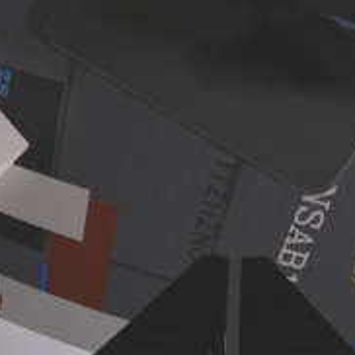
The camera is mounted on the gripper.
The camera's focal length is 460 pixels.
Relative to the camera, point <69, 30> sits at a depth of 20.4 centimeters.
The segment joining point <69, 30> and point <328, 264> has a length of 18.0 centimeters.
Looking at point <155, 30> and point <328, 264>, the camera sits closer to point <155, 30>.
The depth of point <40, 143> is 23.9 centimeters.
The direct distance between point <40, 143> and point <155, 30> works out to 9.0 centimeters.
